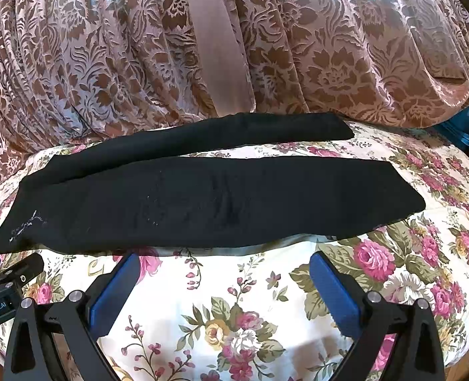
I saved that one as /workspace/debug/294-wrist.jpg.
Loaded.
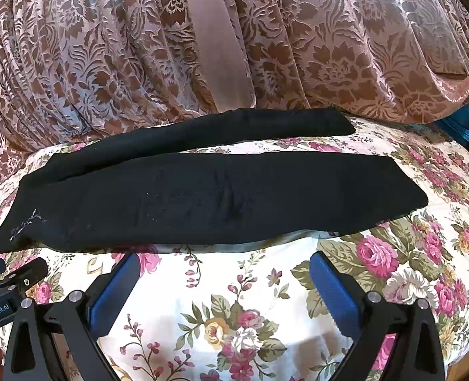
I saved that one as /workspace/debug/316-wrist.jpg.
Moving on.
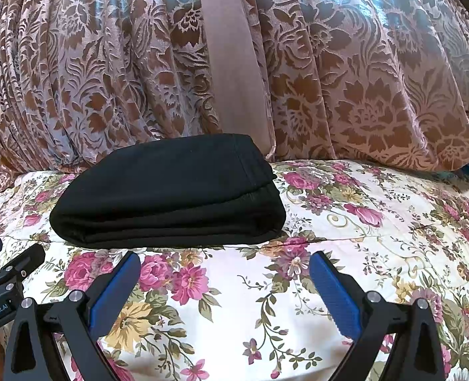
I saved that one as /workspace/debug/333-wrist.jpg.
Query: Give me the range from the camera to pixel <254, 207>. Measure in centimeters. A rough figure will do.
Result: Pixel <254, 207> sits about 20 cm away.
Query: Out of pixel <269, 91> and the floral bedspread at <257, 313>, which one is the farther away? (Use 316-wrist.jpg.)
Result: Looks like pixel <269, 91>.
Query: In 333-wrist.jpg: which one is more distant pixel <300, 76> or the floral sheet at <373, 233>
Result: Pixel <300, 76> is farther.
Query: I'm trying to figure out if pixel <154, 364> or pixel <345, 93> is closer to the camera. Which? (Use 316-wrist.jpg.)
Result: Pixel <154, 364>, it seems.
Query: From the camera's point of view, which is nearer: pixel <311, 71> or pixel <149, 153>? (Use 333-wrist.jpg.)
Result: Pretty sure it's pixel <149, 153>.
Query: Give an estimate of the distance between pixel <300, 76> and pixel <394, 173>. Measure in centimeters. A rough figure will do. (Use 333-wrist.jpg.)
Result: Straight line: 32 cm.
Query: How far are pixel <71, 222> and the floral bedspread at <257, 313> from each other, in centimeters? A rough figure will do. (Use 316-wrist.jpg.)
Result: The distance is about 27 cm.
